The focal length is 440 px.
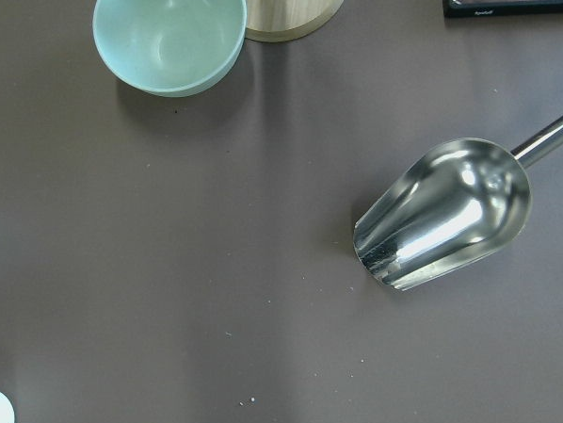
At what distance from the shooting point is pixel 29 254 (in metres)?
0.41

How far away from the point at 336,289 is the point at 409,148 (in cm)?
14.5

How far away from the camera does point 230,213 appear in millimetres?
403

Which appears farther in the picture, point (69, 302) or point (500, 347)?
point (69, 302)

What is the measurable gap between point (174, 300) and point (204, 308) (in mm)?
29

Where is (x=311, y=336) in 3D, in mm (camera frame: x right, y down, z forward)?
(26, 111, 387)

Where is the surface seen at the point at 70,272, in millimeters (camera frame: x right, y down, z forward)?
(-199, 58, 408)

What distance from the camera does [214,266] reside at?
39.9 centimetres

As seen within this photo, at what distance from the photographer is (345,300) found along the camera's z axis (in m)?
0.39

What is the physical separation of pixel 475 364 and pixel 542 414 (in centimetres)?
6.7

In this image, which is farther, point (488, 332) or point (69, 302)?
point (69, 302)

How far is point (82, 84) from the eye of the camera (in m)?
0.43

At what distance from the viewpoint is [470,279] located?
1.255 feet

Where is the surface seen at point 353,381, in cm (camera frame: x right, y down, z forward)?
(6.3, 14.8, 38.0)

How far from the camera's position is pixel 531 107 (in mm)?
395

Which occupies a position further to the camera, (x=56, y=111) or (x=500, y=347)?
(x=56, y=111)

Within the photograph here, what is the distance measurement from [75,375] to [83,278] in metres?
0.09

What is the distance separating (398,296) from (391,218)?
0.07 meters

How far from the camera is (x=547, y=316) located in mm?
375

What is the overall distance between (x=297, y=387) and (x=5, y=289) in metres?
0.29

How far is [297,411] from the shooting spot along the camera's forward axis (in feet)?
1.25
